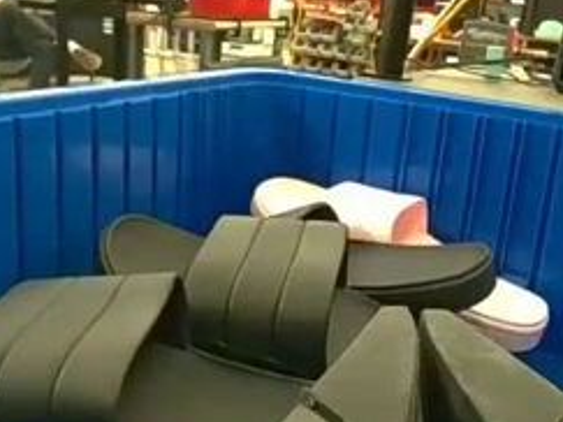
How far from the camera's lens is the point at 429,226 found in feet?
2.073

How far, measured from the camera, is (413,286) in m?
0.493

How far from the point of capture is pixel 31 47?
4654mm

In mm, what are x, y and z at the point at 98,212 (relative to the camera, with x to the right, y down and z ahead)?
(-116, 1, 494)

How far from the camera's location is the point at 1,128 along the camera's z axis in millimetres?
412

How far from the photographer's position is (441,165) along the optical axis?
0.621 meters

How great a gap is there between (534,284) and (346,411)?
549 mm

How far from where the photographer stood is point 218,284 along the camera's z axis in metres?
0.429

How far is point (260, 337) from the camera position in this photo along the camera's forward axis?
41.7cm

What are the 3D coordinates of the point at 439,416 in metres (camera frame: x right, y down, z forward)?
(0.019, 0.024, 0.088)

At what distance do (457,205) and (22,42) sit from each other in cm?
451.6

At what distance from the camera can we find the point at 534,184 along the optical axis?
580 millimetres

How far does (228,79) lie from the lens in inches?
24.52

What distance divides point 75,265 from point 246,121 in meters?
0.226

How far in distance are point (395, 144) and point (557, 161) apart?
0.458 feet

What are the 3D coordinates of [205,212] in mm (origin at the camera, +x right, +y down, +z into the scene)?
(-60, 1, 612)
